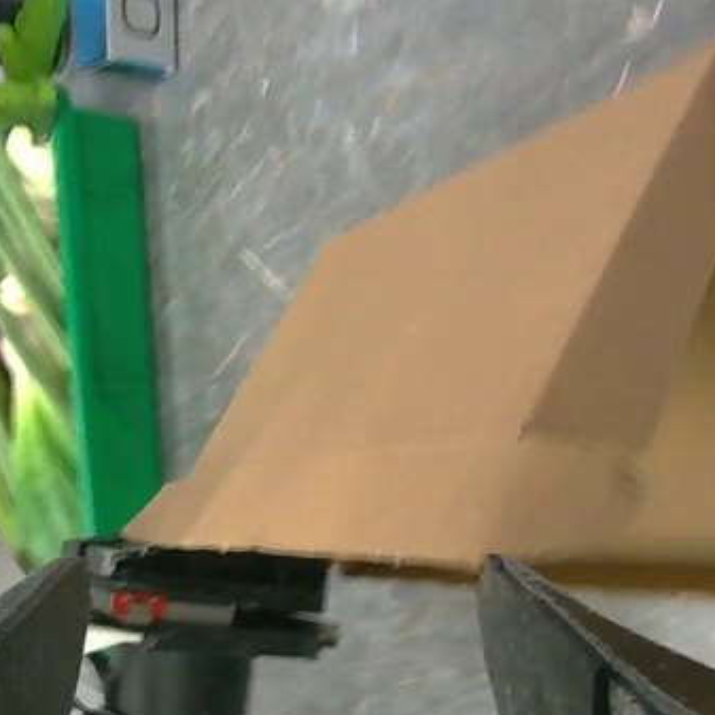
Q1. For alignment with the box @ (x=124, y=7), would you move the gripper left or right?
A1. The answer is left.

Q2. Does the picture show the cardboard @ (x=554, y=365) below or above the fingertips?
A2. In the picture, the cardboard @ (x=554, y=365) is above the fingertips.

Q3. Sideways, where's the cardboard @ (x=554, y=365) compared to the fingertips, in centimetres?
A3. 5.8 cm to the right to line up with the cardboard @ (x=554, y=365).

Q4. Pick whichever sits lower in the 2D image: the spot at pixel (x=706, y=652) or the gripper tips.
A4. In the 2D image, the spot at pixel (x=706, y=652) appears lower than the gripper tips.

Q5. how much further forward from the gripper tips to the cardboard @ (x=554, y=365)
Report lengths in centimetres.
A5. Around 4.8 cm forward.

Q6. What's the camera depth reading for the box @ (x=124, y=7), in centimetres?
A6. Approximately 45.9 cm.

